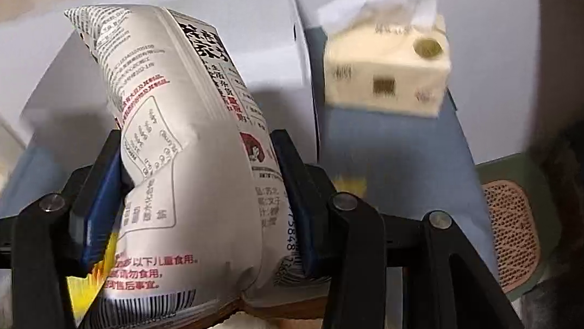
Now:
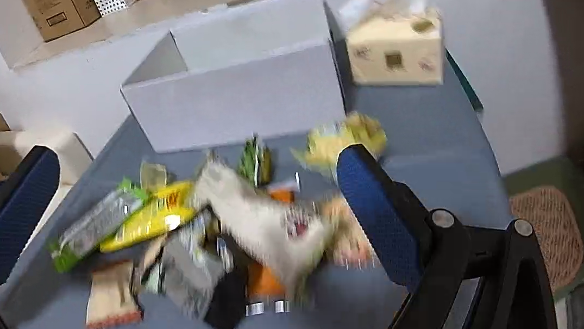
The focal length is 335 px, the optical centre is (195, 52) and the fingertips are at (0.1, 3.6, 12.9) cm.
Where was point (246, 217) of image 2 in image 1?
out of view
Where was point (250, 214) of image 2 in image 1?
out of view
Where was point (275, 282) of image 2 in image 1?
out of view
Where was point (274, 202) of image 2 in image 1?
[230, 324]
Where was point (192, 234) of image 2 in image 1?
out of view
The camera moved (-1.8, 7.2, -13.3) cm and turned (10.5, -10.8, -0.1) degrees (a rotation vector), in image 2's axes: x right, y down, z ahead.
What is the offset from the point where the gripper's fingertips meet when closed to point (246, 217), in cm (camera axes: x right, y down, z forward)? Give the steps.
In image 1: out of view, so can't triangulate
Depth: about 24.6 cm
Right of the camera: about 4.2 cm
Down from the camera: about 13.4 cm
From the fingertips = (right, down, depth) - fingertips = (4.2, 13.4, 24.6) - (0.1, 3.6, 12.9) = (4.1, 9.8, 11.7) cm
Between the fingers? no
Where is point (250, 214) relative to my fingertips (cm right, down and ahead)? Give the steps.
In image 1: out of view, so can't triangulate
Depth: about 24.7 cm
Right of the camera: about 4.5 cm
Down from the camera: about 13.2 cm
From the fingertips = (right, down, depth) - fingertips = (4.5, 13.2, 24.7) - (0.1, 3.6, 12.9) = (4.4, 9.6, 11.8) cm
Between the fingers? no
